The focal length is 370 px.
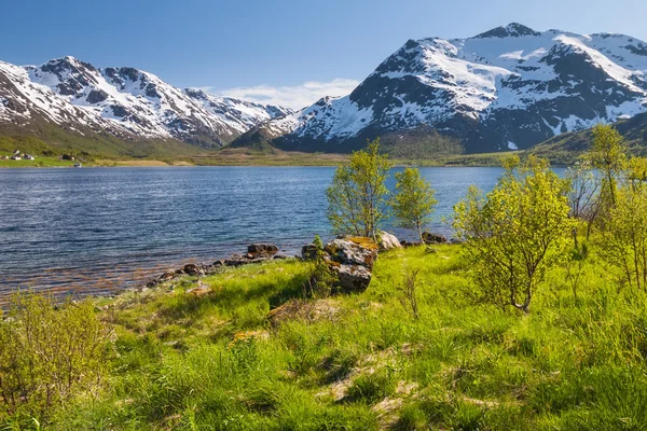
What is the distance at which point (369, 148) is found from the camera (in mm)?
36500

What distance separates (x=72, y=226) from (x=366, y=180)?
57491mm

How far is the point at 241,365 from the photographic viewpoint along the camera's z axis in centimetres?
837

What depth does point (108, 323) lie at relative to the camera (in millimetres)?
18938

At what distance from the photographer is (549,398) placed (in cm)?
562

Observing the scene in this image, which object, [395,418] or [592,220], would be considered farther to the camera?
[592,220]

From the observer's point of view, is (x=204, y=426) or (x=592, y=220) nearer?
(x=204, y=426)

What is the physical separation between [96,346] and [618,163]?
110ft

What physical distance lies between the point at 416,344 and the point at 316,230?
57.0 meters

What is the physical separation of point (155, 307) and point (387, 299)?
14.0 metres

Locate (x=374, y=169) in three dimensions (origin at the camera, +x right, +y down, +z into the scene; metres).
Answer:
(4.97, -4.45, 36.12)

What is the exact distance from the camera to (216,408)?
6.97 meters

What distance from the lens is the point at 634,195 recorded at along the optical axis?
1209 centimetres

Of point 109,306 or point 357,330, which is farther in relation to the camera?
point 109,306

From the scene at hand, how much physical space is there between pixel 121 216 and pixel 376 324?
8163 cm

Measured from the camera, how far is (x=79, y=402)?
26.9 feet

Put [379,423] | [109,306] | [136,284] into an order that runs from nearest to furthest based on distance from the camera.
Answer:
[379,423]
[109,306]
[136,284]

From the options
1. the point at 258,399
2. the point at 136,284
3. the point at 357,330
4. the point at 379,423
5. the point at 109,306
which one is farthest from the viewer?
the point at 136,284

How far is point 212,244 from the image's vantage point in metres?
55.9

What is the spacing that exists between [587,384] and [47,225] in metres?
80.7

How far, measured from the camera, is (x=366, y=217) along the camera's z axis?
37125 millimetres

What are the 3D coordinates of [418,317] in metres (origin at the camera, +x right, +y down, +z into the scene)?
(2.76, 2.94, 10.75)

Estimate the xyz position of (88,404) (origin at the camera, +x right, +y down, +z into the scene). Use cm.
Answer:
(-498, 402, 791)
